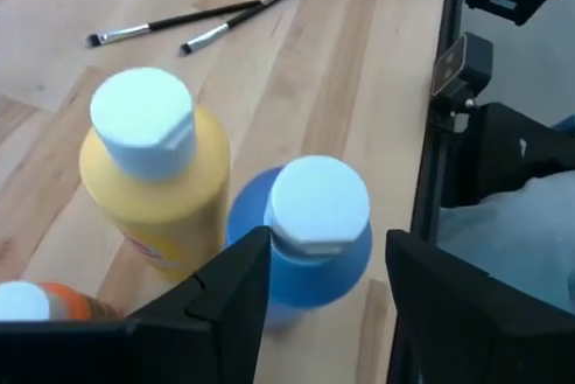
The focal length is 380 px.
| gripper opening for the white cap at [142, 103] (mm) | 26 |
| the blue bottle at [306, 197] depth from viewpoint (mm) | 106 |
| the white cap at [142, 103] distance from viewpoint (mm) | 107 |
